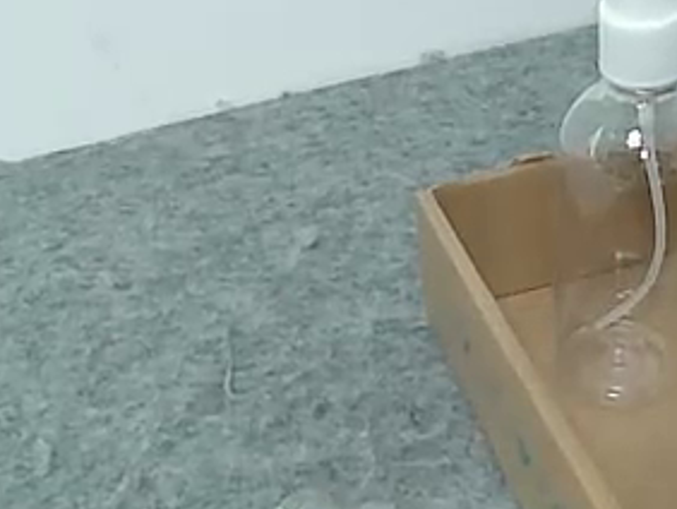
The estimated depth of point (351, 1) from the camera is 467mm.
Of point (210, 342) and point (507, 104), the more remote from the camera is point (507, 104).
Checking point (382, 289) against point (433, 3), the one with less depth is point (382, 289).
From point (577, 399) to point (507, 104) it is 154mm.
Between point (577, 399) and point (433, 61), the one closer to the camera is point (577, 399).
